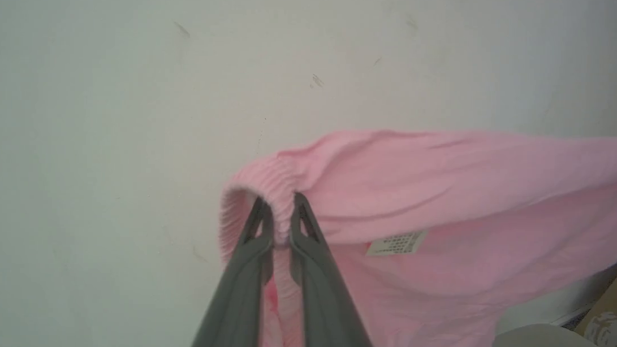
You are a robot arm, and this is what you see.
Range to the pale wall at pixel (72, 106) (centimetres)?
20.2
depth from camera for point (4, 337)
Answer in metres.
0.255
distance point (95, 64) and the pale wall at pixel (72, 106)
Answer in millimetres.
38
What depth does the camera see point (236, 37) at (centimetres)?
22.5
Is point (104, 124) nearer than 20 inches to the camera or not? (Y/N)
Y
